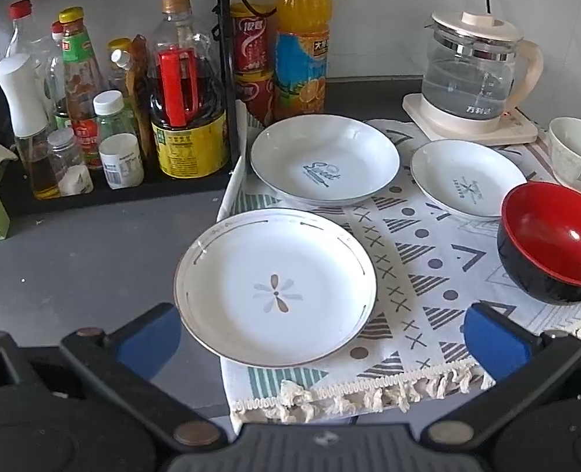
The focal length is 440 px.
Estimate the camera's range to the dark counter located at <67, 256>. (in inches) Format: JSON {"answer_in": 19.3}
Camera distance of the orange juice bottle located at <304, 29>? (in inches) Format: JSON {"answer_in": 22.3}
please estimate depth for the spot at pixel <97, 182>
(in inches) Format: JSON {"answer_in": 22.3}
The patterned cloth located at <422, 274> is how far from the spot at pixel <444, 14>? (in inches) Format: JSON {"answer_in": 16.4}
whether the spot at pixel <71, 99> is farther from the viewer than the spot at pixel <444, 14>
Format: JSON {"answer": false}
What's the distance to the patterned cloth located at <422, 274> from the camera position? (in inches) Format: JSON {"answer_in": 18.7}
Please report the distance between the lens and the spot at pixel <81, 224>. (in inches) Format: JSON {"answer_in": 20.8}
